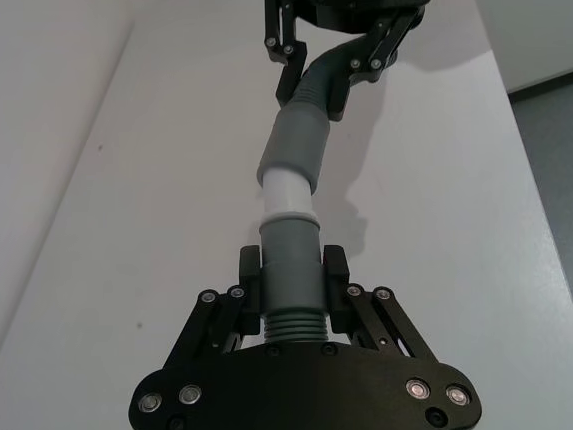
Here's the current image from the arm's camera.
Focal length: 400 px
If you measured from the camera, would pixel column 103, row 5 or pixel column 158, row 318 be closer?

pixel column 158, row 318

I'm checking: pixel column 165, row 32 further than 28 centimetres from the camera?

yes

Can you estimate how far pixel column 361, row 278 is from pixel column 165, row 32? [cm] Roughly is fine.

55 centimetres

